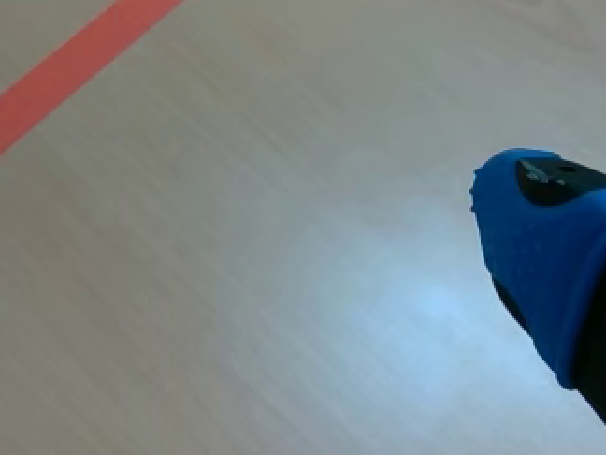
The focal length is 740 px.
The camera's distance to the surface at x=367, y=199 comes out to 0.305 m.
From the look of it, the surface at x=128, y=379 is 0.267 m from the camera.
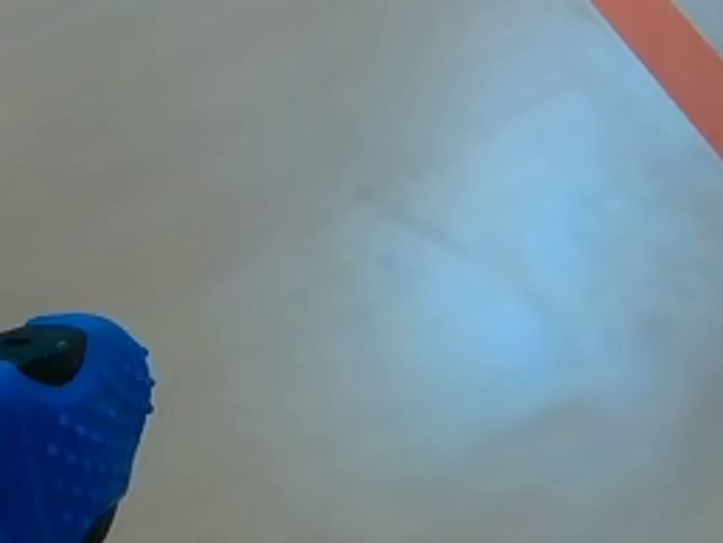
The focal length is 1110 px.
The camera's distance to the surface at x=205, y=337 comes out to 0.271 m.
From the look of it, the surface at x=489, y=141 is 0.287 m from the camera.
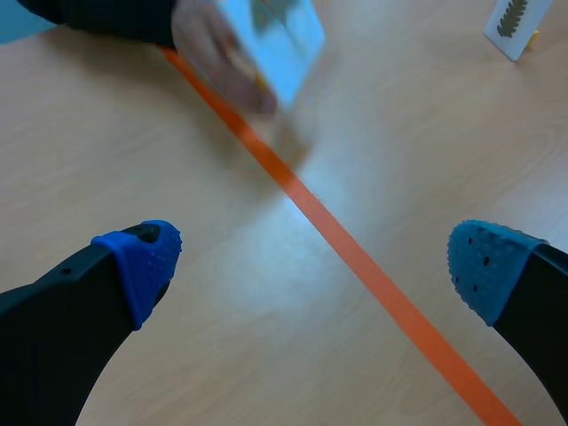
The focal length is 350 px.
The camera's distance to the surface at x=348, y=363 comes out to 0.245 m.
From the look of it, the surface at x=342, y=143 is 0.339 m from the camera.
